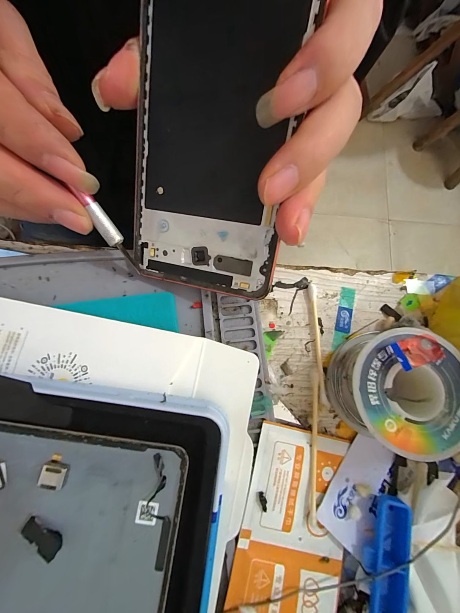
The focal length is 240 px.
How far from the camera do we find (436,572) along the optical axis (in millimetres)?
108

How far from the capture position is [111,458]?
0.328 feet

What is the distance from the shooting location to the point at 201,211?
11.8cm

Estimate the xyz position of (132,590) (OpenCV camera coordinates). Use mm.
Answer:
(-38, 110, 94)

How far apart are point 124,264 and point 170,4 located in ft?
0.37

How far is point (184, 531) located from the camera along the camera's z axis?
96 millimetres

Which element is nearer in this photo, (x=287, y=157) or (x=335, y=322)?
(x=287, y=157)

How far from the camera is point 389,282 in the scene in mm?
148

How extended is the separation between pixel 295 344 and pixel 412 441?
64mm

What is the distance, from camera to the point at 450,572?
0.11 metres

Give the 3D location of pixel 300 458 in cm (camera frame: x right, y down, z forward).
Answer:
(3.5, 7.5, 12.1)

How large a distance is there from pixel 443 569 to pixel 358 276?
14.2 centimetres

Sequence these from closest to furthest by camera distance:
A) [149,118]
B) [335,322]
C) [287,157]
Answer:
[287,157], [149,118], [335,322]

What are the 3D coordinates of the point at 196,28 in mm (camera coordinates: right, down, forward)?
(-14, -116, 102)

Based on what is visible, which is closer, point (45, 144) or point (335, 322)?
point (45, 144)

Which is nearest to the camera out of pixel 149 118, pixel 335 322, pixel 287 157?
pixel 287 157

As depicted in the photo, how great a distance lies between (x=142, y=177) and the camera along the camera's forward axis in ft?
0.40

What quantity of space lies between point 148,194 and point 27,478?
133mm

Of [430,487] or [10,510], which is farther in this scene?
[430,487]

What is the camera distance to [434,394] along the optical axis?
0.11 m

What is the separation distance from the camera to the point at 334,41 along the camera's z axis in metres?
0.08

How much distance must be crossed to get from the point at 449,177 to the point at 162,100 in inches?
54.57

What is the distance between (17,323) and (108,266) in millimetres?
50
